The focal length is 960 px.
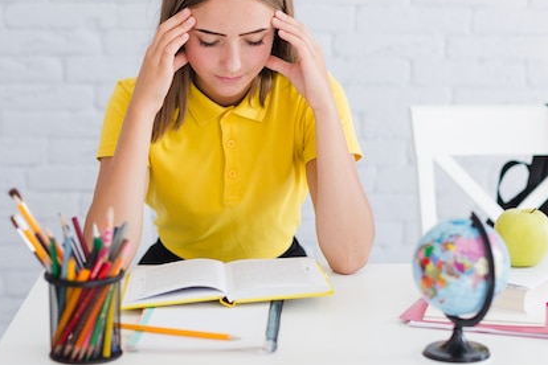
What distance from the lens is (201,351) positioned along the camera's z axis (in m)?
1.04

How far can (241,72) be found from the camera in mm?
1501

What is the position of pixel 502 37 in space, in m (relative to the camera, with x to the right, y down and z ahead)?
(0.56, -0.36, 2.35)

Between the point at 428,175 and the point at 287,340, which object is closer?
the point at 287,340

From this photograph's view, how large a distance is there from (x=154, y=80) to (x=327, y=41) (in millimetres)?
929

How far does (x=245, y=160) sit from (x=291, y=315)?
51 centimetres

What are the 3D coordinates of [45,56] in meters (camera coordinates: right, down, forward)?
(-0.54, -0.30, 2.32)

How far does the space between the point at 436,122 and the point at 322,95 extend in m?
0.34

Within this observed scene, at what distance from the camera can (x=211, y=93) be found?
1644 millimetres

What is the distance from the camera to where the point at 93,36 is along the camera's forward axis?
90.9 inches

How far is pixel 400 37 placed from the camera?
2338 millimetres

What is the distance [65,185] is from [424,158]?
3.22 ft

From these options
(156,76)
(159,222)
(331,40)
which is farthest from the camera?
(331,40)

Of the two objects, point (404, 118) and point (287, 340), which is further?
point (404, 118)

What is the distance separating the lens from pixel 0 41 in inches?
91.1

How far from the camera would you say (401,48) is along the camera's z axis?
7.68ft

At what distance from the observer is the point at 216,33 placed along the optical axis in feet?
4.81

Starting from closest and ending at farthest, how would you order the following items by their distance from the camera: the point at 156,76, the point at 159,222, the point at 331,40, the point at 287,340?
the point at 287,340 < the point at 156,76 < the point at 159,222 < the point at 331,40

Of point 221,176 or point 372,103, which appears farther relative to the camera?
point 372,103

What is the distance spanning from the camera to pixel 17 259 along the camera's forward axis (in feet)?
7.86

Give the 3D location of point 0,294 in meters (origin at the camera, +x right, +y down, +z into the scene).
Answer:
(-0.67, 0.27, 2.41)

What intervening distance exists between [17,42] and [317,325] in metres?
1.44

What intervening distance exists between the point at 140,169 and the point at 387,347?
0.56 m
